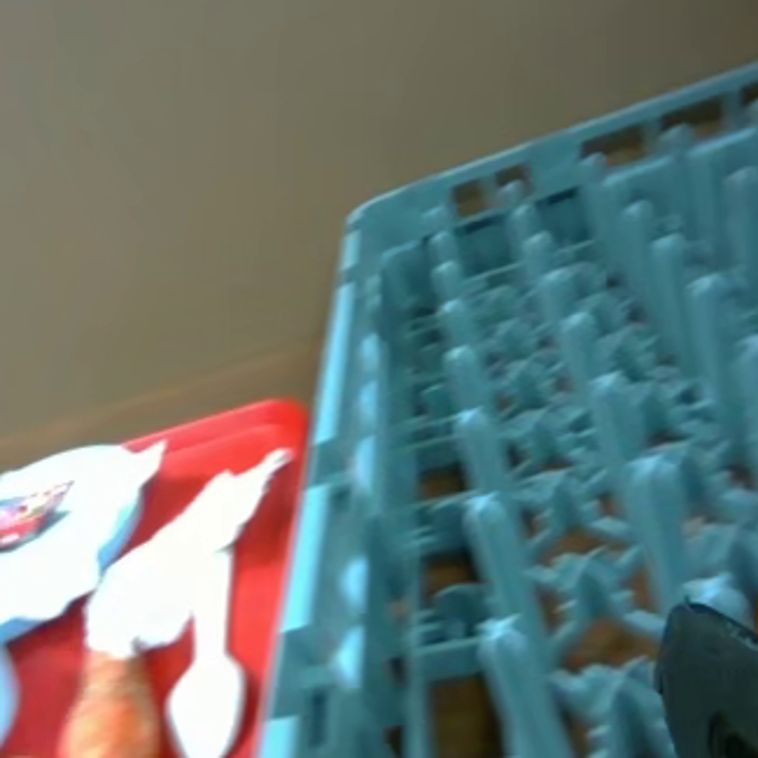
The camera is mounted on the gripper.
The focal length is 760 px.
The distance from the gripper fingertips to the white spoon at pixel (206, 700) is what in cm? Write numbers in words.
Twenty-six centimetres.
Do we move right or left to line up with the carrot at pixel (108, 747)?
Left.
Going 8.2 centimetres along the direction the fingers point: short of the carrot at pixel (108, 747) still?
Yes.
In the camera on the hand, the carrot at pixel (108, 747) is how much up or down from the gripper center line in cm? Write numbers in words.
Down: nineteen centimetres.
